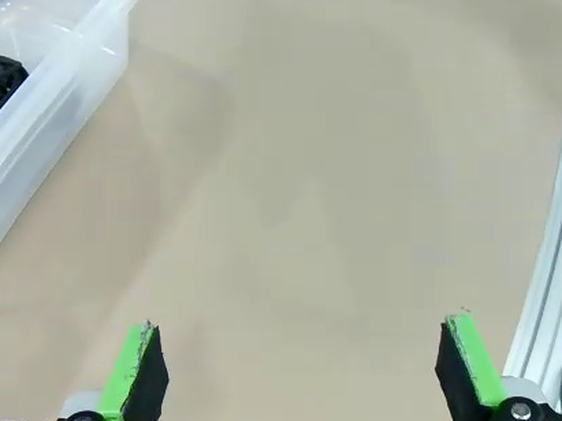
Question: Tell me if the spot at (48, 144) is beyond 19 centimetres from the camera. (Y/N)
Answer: Y

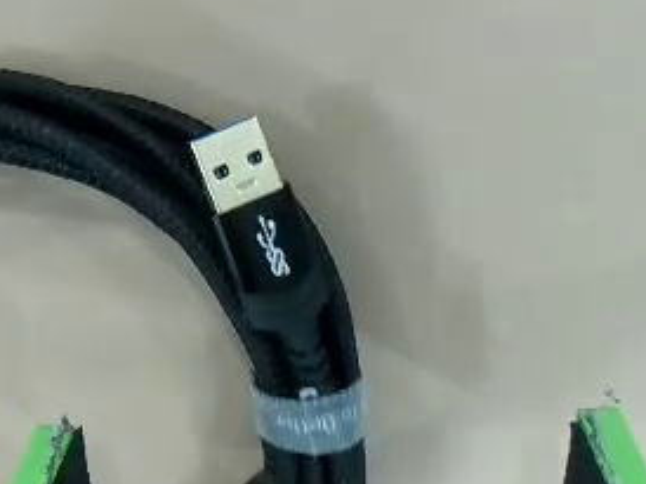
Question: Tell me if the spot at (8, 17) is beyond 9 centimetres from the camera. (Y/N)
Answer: Y

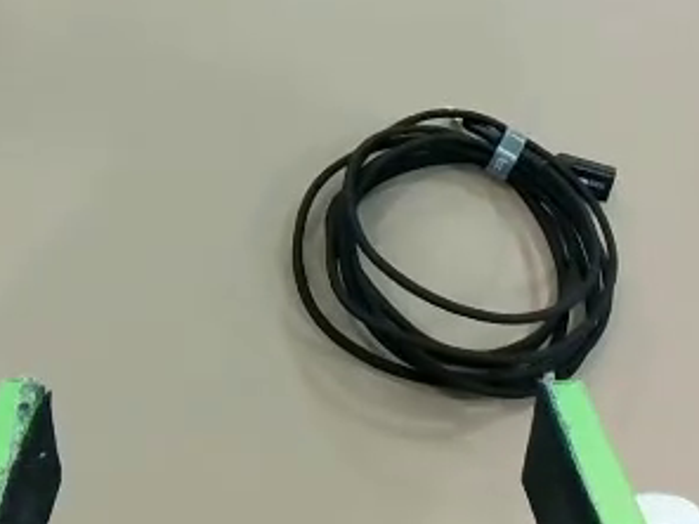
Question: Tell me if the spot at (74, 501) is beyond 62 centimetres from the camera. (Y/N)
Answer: N

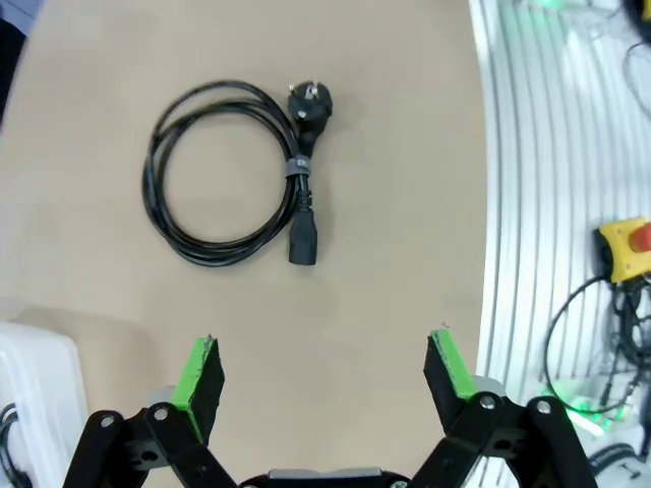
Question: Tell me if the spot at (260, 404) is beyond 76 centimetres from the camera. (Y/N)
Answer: N

